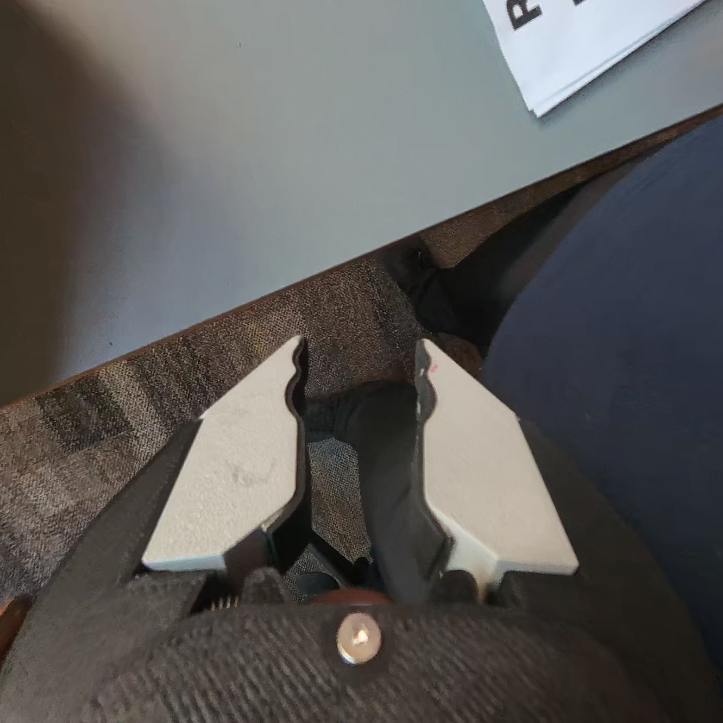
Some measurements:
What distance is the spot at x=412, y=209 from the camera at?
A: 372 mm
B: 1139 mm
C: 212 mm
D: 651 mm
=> C
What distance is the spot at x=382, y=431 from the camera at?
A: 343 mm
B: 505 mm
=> B
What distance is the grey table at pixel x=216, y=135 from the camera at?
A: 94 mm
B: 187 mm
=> B
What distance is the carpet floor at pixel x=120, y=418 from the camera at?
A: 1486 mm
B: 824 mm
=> B
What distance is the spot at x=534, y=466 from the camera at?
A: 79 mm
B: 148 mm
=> A
